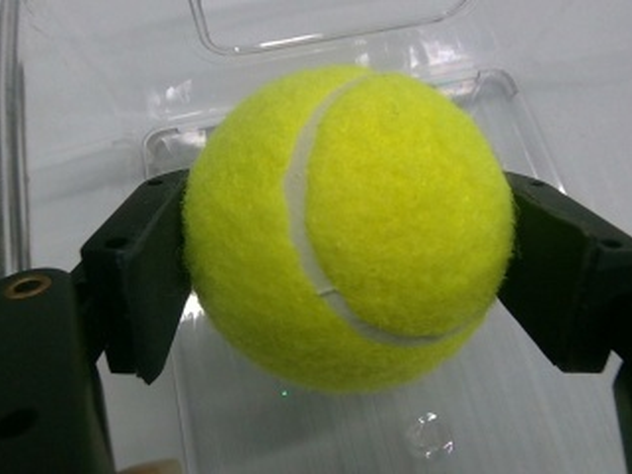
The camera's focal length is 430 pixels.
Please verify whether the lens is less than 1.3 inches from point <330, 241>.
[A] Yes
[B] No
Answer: B
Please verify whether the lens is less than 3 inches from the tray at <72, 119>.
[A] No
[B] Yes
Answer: A
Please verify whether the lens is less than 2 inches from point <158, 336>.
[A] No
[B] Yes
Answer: A
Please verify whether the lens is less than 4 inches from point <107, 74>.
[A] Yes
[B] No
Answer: B
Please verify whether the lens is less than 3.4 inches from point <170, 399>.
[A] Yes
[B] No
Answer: B
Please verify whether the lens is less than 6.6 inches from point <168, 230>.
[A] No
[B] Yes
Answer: B
